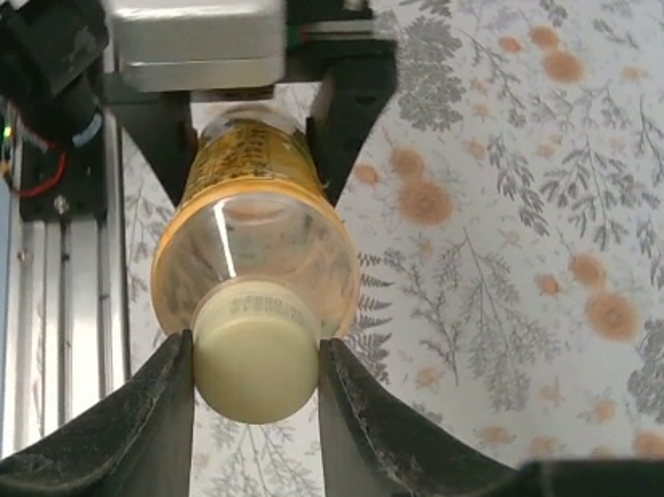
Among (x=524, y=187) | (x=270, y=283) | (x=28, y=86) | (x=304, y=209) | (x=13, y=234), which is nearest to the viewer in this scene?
(x=270, y=283)

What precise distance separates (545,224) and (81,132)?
15.89 inches

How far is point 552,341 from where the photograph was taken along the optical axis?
0.51 metres

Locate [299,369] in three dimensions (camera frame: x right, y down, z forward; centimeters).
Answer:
(-0.7, 2.7, 14.2)

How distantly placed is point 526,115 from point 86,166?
404 mm

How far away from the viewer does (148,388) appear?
105 millimetres

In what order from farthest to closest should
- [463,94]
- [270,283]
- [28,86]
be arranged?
[463,94] → [28,86] → [270,283]

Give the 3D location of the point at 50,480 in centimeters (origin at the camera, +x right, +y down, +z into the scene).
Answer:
(-1.5, 1.2, 3.2)

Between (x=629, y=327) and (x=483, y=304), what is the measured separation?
0.12m

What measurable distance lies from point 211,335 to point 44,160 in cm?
44.6

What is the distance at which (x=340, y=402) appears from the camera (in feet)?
0.35

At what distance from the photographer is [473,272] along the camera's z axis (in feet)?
1.74

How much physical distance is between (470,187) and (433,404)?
199mm

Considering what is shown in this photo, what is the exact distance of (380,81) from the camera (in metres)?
0.21

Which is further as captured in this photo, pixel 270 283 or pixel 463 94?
pixel 463 94

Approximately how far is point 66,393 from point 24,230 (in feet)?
0.47

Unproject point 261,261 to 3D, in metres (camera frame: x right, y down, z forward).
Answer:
(-0.019, 0.004, 0.172)

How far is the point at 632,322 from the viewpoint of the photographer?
52.5 centimetres

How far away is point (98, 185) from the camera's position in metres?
0.52

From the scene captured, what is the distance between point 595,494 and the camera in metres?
0.04

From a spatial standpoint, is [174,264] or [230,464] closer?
[230,464]

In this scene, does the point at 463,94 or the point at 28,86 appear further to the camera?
the point at 463,94

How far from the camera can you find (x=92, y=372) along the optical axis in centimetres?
45.0
